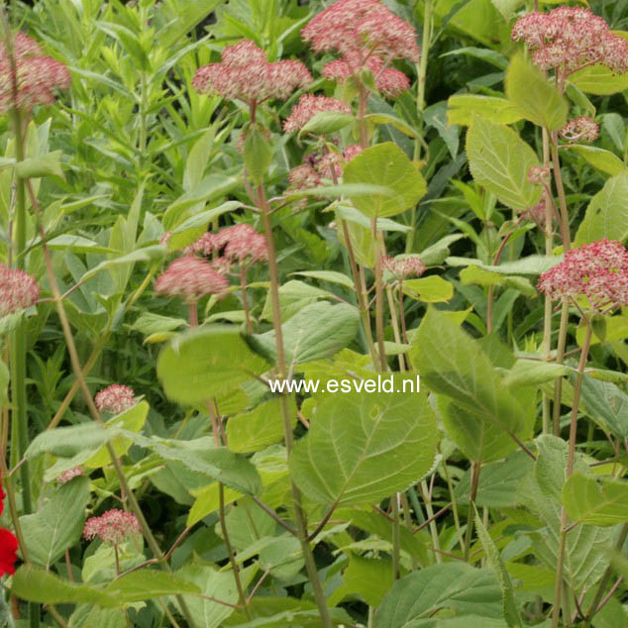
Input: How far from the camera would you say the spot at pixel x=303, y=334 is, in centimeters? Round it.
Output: 125 centimeters
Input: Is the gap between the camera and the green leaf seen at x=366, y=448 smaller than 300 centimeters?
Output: Yes
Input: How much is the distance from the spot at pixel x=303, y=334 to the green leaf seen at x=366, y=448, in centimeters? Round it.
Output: 12 centimeters
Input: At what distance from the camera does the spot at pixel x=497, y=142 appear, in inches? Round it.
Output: 53 inches
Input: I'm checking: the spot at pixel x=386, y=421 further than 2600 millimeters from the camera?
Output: No
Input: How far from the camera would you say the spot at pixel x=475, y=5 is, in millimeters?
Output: 2416 millimeters
